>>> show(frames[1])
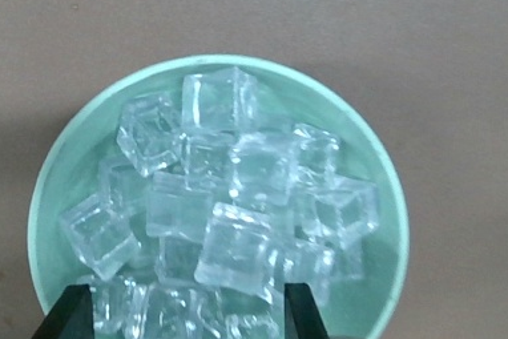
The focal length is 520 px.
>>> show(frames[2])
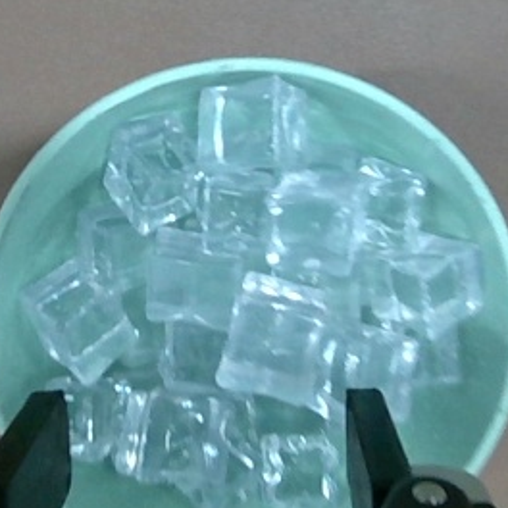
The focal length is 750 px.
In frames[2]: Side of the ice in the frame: left.
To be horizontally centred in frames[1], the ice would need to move right.
